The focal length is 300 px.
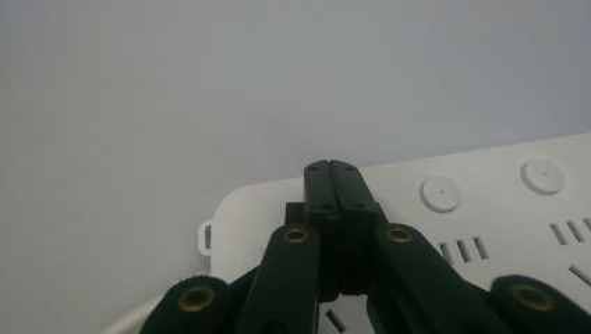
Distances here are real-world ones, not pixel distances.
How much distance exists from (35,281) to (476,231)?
0.635 ft

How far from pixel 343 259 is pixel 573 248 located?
0.10 m

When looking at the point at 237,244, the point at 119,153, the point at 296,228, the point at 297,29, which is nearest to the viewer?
the point at 296,228

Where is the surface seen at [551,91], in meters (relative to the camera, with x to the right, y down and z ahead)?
(0.163, -0.048, 0.191)

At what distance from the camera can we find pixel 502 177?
0.13 m

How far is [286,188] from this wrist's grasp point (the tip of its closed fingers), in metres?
0.03

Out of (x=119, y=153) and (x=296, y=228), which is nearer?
(x=296, y=228)

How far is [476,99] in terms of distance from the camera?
18.9 centimetres

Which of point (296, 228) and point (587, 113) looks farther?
point (587, 113)

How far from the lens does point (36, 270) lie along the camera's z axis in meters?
0.14

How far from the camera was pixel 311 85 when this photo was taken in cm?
19.5

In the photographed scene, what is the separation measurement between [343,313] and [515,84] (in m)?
0.19

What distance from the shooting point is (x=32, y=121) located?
0.18m

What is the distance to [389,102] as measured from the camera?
0.19 m

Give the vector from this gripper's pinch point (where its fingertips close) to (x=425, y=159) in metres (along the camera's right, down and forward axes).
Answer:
(0.051, -0.010, 0.026)

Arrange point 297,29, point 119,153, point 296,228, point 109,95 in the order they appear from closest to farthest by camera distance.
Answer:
1. point 296,228
2. point 119,153
3. point 109,95
4. point 297,29

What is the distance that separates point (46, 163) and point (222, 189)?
0.10 meters

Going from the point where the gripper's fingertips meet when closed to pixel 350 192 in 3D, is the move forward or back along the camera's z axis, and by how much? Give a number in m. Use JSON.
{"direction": "back", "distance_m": 0.028}

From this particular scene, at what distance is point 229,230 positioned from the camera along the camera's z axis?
0.13m

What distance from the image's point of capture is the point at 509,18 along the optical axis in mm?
227

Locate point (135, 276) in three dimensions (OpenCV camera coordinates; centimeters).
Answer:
(-7.3, 5.1, 13.9)

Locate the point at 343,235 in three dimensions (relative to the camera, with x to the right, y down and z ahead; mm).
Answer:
(12, 18, 77)

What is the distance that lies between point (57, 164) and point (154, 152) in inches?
2.09

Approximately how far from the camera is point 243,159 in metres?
0.17

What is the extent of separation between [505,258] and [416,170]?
47 millimetres

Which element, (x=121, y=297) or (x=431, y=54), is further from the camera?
(x=431, y=54)

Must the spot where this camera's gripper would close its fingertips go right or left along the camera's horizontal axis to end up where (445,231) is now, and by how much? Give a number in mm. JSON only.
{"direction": "right", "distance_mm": 51}
